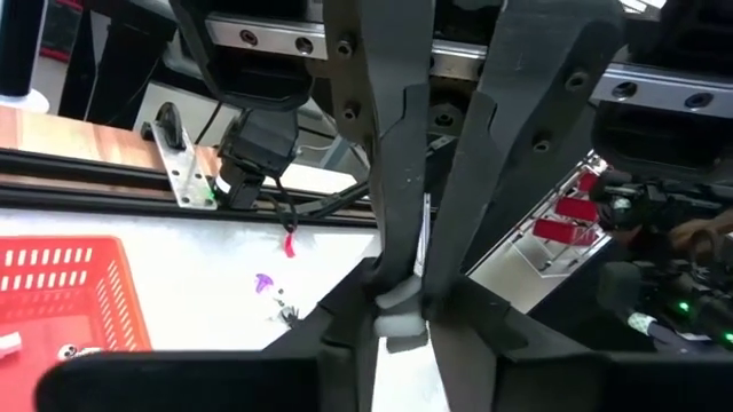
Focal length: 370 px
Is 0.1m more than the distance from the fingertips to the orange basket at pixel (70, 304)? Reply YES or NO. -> NO.
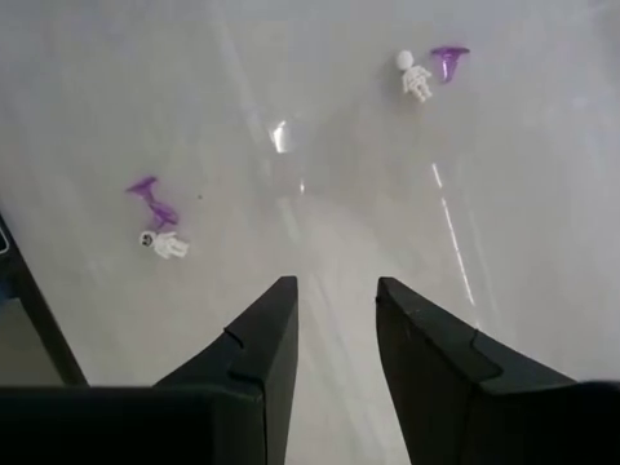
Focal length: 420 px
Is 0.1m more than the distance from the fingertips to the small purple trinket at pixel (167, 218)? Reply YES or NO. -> NO.
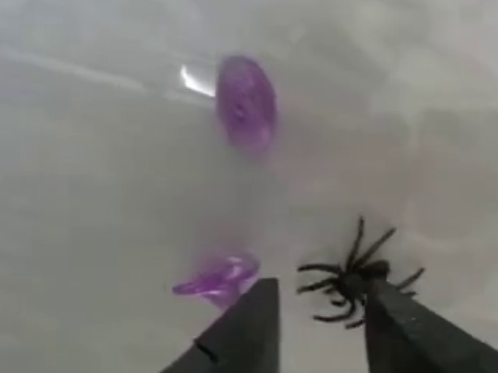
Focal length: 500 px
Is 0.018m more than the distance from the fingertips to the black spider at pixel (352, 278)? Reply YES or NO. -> NO.
